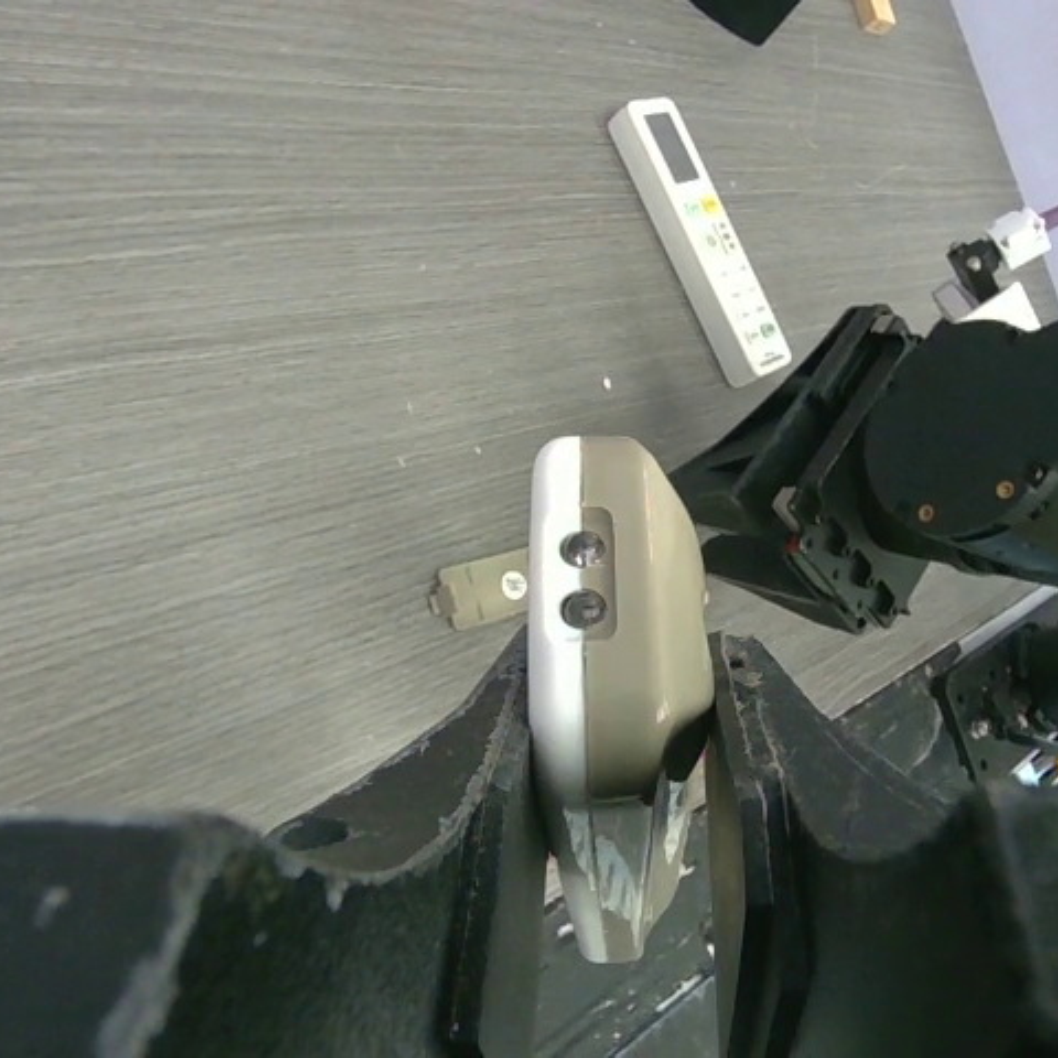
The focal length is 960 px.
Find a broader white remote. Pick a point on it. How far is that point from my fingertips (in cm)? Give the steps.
Where the fingertips would meet: at (641, 648), depth ~ 14.9 cm
Broader white remote: at (651, 137), depth ~ 47.0 cm
Forward = object depth - fingertip depth = 47.0 - 14.9 = 32.1 cm
Right of the fingertips ~ -0.2 cm
Down from the fingertips ~ -21.3 cm
Distance = sqrt(forward**2 + right**2 + down**2) = sqrt(32.1**2 + (-0.2)**2 + (-21.3)**2) = 38.5 cm
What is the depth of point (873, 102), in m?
0.67
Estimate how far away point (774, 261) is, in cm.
54.4
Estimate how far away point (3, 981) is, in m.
0.03
